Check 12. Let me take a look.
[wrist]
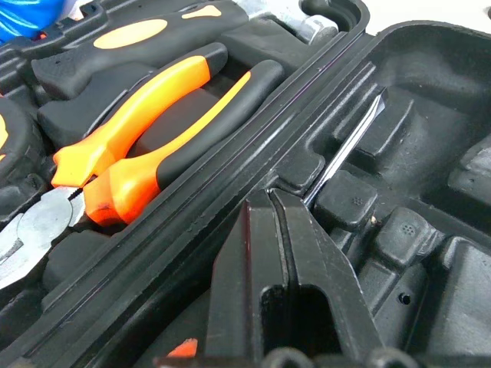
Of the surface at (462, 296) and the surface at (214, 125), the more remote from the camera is the surface at (214, 125).
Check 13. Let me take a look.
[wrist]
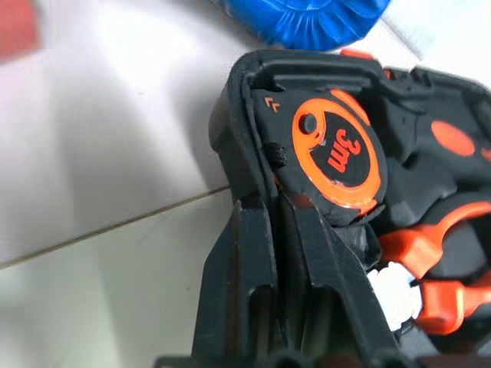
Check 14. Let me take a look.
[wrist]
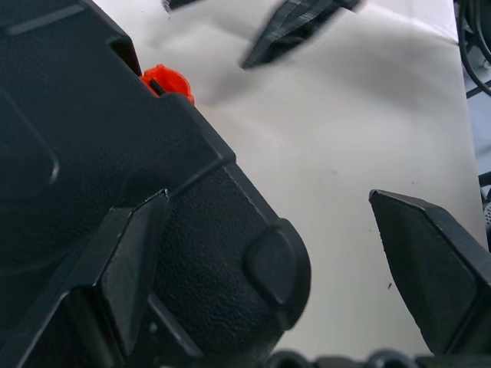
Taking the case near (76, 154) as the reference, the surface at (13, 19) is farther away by 2.5 cm.
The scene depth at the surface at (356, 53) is 23.0 cm.
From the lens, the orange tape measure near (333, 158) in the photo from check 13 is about 11.3 cm away.
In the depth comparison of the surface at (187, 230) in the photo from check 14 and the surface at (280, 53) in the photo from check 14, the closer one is the surface at (187, 230) in the photo from check 14.
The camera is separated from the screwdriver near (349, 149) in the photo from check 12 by 11.9 cm.
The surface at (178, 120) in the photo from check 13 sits 15.4 cm from the camera.
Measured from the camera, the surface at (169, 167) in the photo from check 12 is 10.6 cm away.
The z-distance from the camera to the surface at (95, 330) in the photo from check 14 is 6.1 cm.
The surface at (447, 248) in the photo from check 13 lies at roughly 12.7 cm from the camera.
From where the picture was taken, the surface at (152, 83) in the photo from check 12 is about 12.8 cm away.
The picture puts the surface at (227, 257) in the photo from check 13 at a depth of 6.8 cm.
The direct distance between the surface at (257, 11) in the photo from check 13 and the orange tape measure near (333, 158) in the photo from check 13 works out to 10.4 cm.
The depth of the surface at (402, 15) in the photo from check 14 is 26.9 cm.
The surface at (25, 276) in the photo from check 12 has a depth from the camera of 9.4 cm.
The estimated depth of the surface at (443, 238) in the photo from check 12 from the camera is 9.7 cm.
